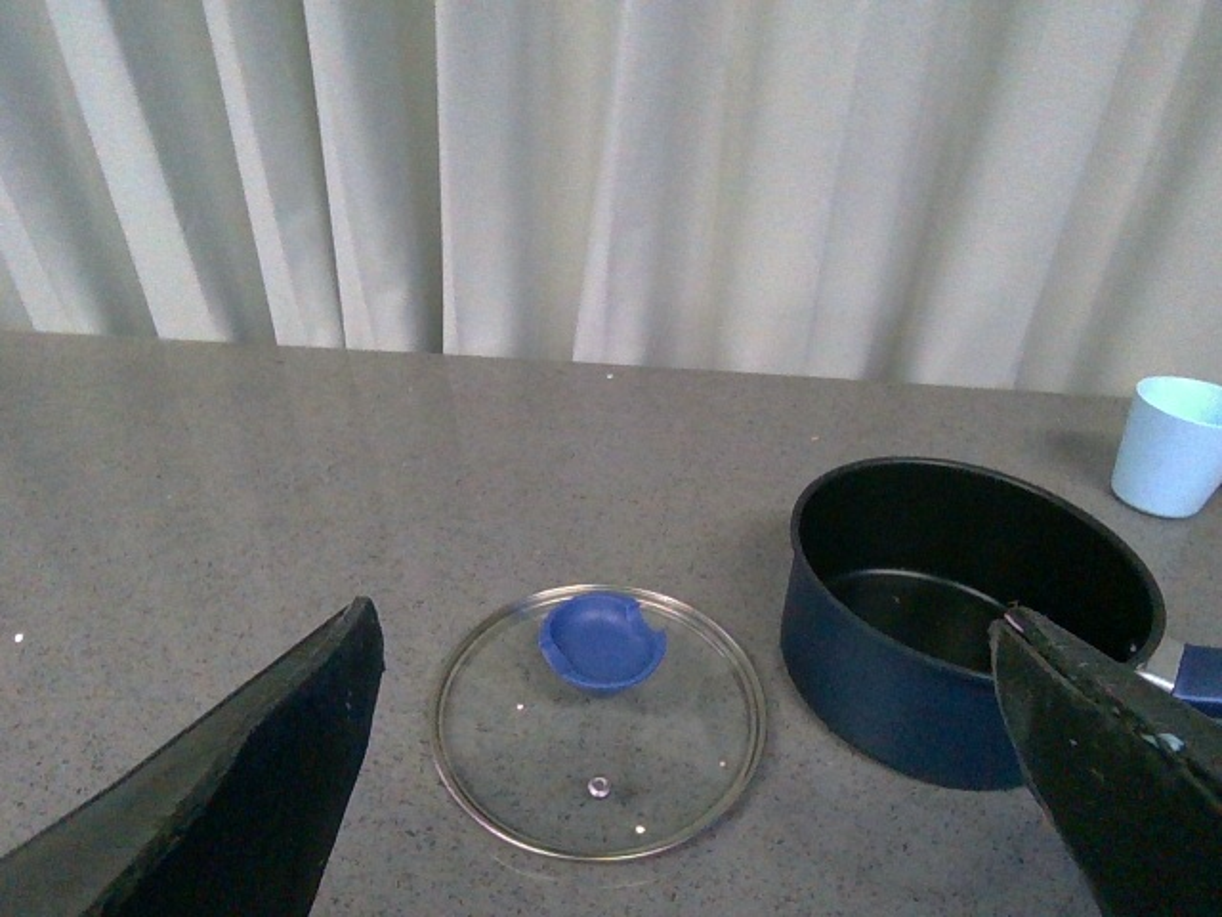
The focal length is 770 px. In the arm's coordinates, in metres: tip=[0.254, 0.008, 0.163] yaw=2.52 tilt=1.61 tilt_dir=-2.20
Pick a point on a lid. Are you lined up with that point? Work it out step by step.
Lid: at (575, 772)
Where the gripper would land, going straight down: below the image
Gap right in the image ≈ -0.017 m
Gap up in the image ≈ 0.170 m
Image right, in the arm's axes = (cos(yaw), sin(yaw)) = (cos(2.52), sin(2.52)) = (-0.813, 0.582)
Image up, in the arm's axes = (-sin(yaw), cos(yaw)) = (-0.582, -0.813)
Move = gap right × image right + gap up × image up = -0.017 × (-0.813, 0.582) + 0.170 × (-0.582, -0.813) = (-0.085, -0.148) m
New position = tip + move = (0.254, 0.008) + (-0.085, -0.148) = (0.169, -0.140) m
Length of the move = √((-0.085)² + (-0.148)²) = 0.171 m
Lined up (within 0.02 m)? 0.171 ≥ 0.02, so no
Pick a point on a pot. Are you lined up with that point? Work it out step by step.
Pot: at (913, 549)
Where the gripper would land, going straight down: below the image
Gap right in the image ≈ 0.185 m
Gap up in the image ≈ 0.310 m
Image right, in the arm's axes = (cos(yaw), sin(yaw)) = (cos(2.52), sin(2.52)) = (-0.813, 0.582)
Image up, in the arm's axes = (-sin(yaw), cos(yaw)) = (-0.582, -0.813)
Move = gap right × image right + gap up × image up = 0.185 × (-0.813, 0.582) + 0.310 × (-0.582, -0.813) = (-0.331, -0.144) m
New position = tip + move = (0.254, 0.008) + (-0.331, -0.144) = (-0.077, -0.136) m
Length of the move = √((-0.331)² + (-0.144)²) = 0.361 m
Lined up (within 0.02 m)? 0.361 ≥ 0.02, so no
